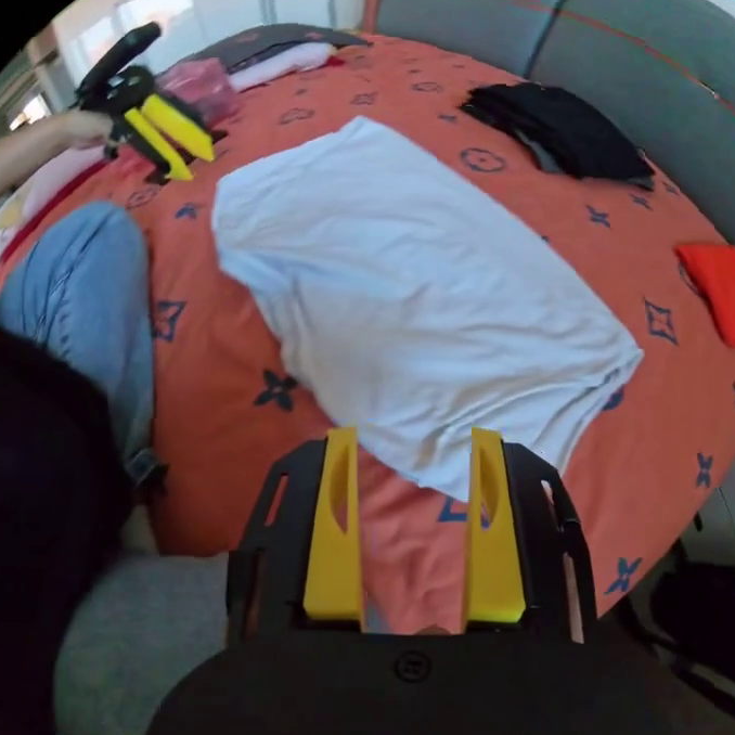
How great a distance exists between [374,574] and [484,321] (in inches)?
10.60

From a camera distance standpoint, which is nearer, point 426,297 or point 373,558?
point 373,558

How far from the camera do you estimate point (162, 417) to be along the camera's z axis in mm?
310

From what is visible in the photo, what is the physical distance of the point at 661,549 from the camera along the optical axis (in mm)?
196

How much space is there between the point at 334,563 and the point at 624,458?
0.331m

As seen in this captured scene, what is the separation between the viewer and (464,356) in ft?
0.958

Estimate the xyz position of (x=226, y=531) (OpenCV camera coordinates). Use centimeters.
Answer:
(-14.3, 15.1, 25.2)

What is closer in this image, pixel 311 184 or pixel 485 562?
pixel 485 562

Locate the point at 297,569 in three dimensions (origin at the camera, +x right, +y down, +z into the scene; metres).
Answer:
(-0.018, 0.046, 0.060)

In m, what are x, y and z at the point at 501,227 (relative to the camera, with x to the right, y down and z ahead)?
(0.172, -0.196, 0.371)

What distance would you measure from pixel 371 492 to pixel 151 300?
38.7 centimetres

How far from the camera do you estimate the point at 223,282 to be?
1.185 ft

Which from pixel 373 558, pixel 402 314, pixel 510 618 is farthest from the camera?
pixel 402 314

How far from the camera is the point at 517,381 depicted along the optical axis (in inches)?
10.87

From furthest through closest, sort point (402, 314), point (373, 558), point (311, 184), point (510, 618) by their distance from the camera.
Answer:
point (311, 184) → point (402, 314) → point (373, 558) → point (510, 618)

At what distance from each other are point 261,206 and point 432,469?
406 millimetres

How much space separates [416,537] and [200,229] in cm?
49.1

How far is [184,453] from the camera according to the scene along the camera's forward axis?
28.9 cm

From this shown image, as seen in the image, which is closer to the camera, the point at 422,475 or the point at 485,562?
the point at 485,562

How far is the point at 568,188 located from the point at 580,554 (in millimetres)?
595

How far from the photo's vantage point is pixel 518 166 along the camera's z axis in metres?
0.442

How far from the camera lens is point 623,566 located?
0.637 ft

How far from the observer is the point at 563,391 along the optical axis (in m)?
0.266
